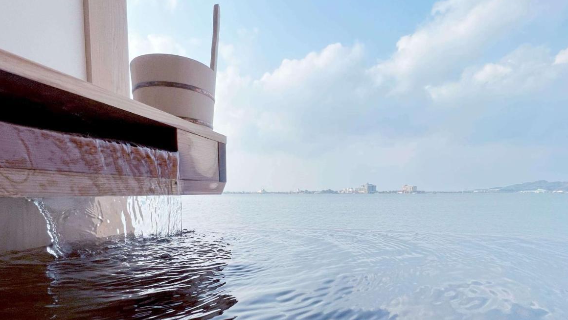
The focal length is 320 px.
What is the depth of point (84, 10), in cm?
97.0
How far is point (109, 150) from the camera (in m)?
0.590
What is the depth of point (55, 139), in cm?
51.5
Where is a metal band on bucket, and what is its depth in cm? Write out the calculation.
Position in the image: (174, 86)
Edge pixels: (135, 85), (213, 95)
Size in pixels = √((213 − 135)² + (95 − 85)²) = 79 px
Actual size ≈ 19.3 cm
Depth = focal length × actual size ÷ size in pixels = 320 × 19.3 ÷ 79 = 78.2 cm
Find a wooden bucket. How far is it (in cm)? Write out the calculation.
Position in the image: (178, 82)
Edge pixels: (133, 87), (215, 79)
Size in pixels = √((215 − 133)² + (87 − 79)²) = 82 px
Actual size ≈ 20.2 cm
Depth = focal length × actual size ÷ size in pixels = 320 × 20.2 ÷ 82 = 78.8 cm
